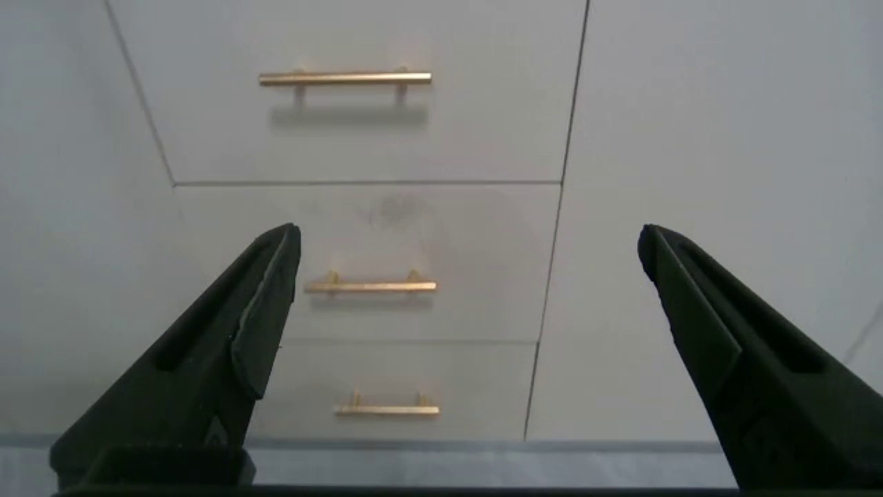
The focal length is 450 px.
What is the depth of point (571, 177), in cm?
46.1
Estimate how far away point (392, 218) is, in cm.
48.9
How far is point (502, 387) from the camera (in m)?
0.661
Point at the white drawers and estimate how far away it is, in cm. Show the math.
Location: (373, 138)
Edge pixels: (144, 91), (569, 91)
Apparent span = 569 - 144 = 425 px
Real span ≈ 39.1 cm
Distance = focal length × real span / apparent span = 450 × 39.1 / 425 = 41.4 cm
